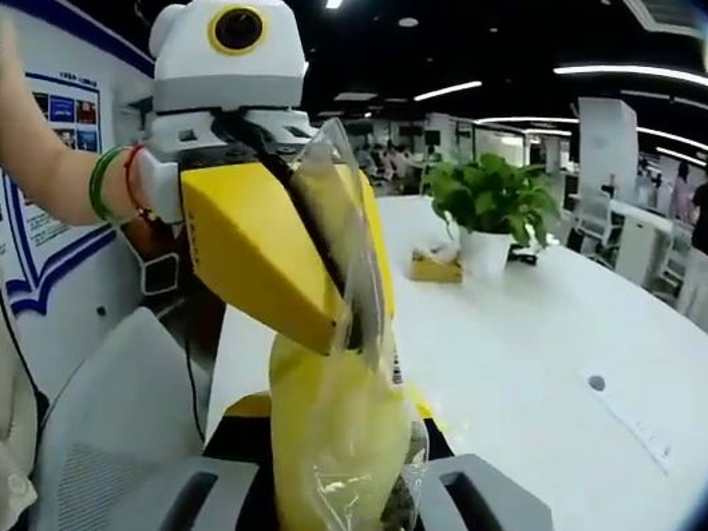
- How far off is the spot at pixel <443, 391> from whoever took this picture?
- 37.0 cm
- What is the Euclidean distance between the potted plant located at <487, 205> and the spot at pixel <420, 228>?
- 58.1 cm
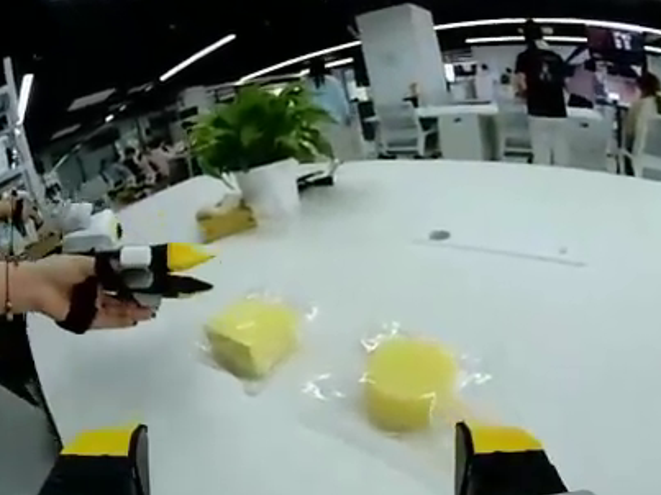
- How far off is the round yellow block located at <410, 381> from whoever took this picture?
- 25.2 cm
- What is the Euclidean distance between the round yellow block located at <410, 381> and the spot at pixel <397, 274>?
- 23.8 cm
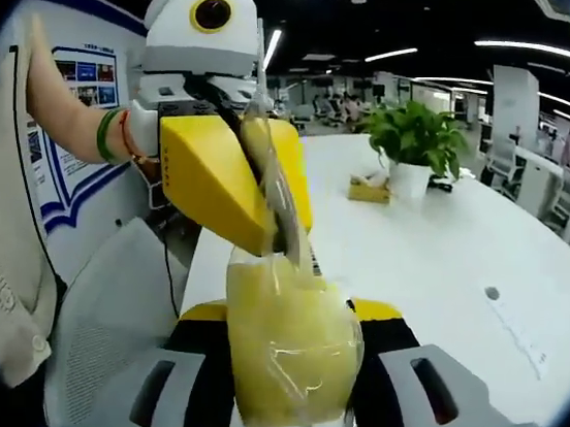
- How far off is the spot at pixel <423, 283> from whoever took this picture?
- 34.5 cm
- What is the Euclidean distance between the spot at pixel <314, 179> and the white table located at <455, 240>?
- 56.7 cm
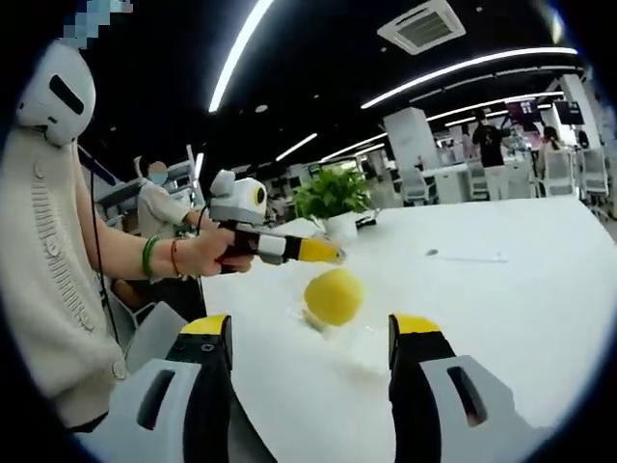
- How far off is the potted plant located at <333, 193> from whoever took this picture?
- 82.4 cm
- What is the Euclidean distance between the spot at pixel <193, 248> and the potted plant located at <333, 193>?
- 65.2 cm
